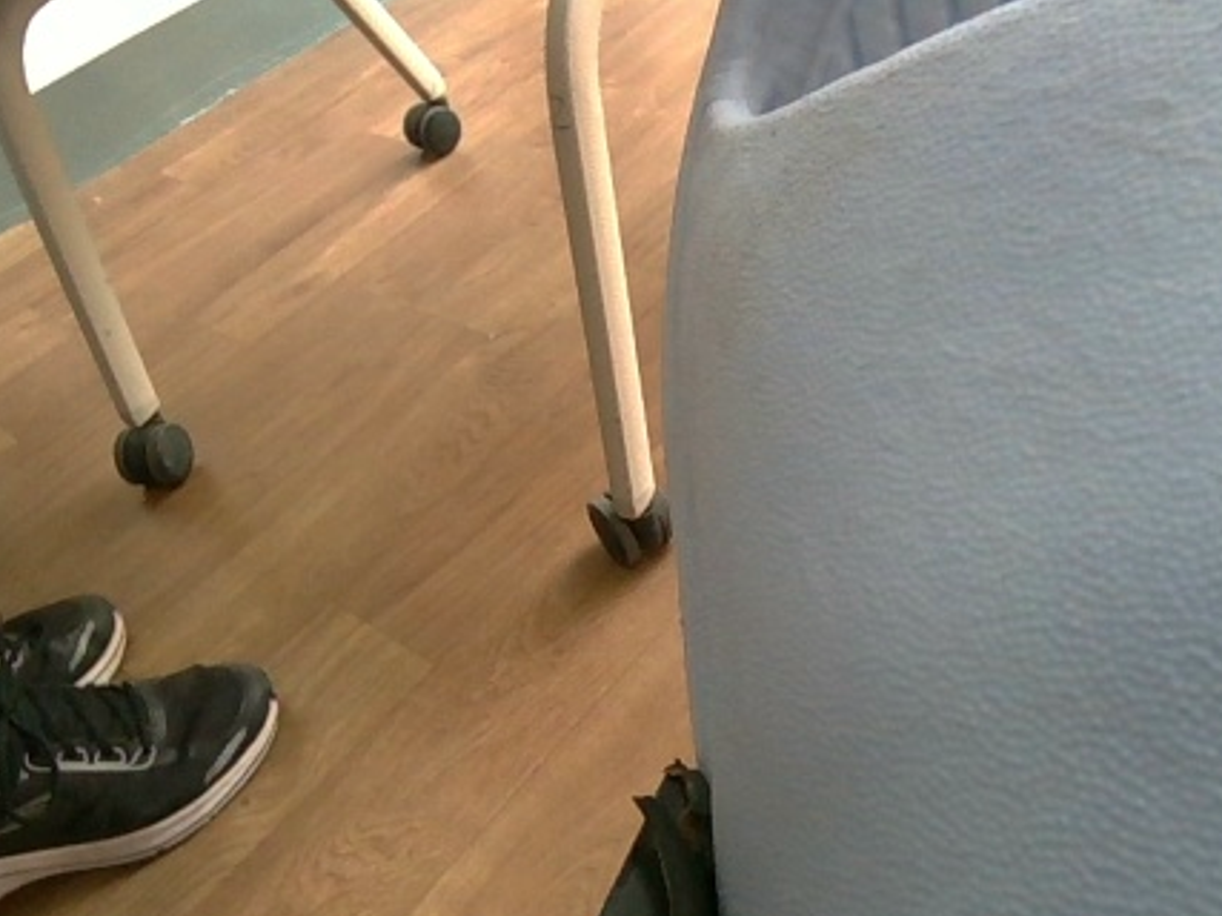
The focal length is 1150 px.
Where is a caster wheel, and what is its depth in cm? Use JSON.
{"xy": [155, 453], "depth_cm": 87.5}
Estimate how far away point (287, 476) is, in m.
0.898
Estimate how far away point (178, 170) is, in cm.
133.2
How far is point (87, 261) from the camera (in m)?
0.741
